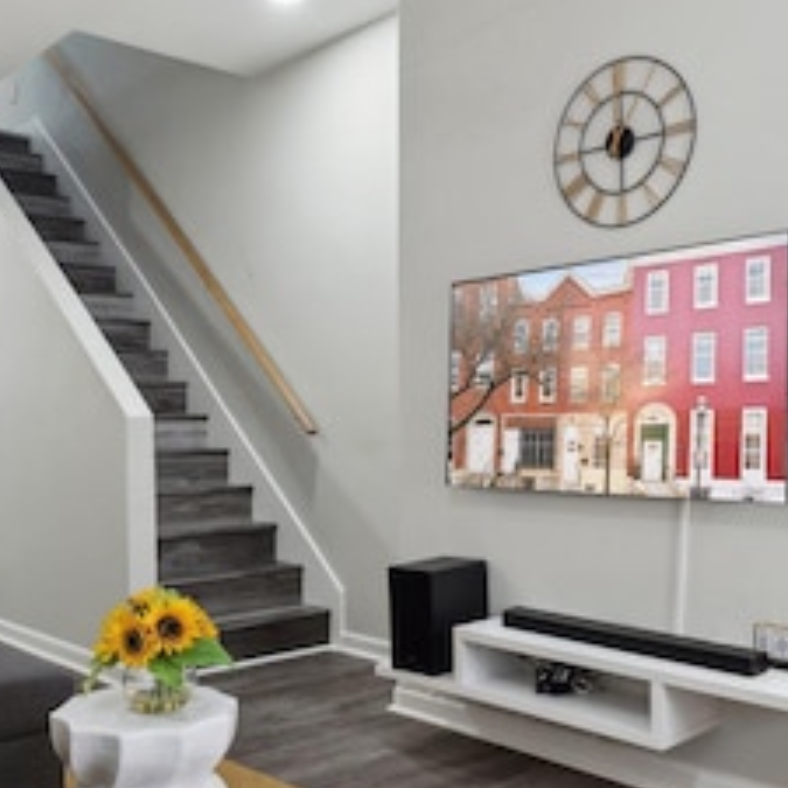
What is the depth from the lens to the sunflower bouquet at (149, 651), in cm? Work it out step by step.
Edges: (104, 616), (227, 666)
Real span parallel to the image plane ≈ 28.8 cm
Apparent span = √((227 - 104)² + (666 - 616)²) = 133 px
Focal length ≈ 1030 px
Depth = focal length × real span / apparent span = 1030 × 28.8 / 133 = 223.0 cm
